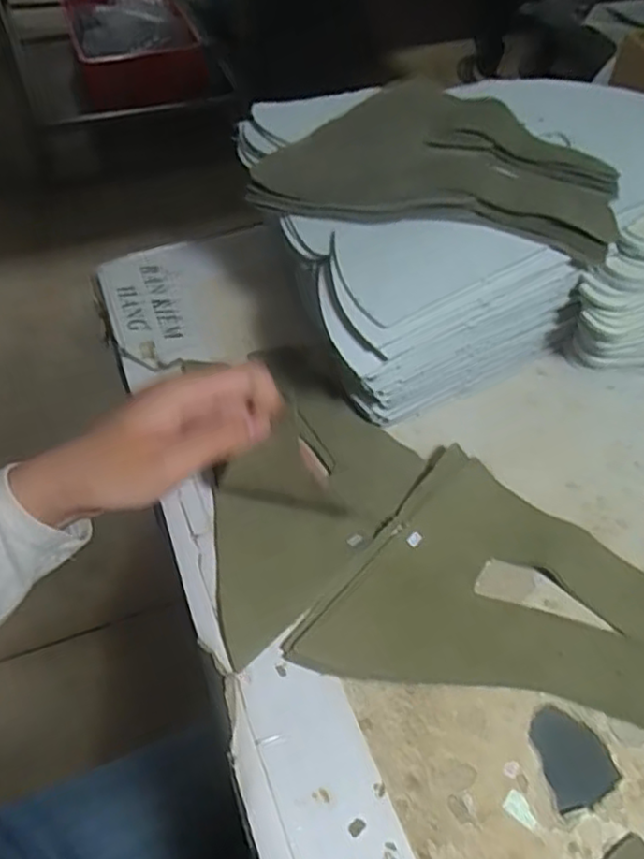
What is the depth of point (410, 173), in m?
0.361
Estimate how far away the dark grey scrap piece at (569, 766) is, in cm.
30.0
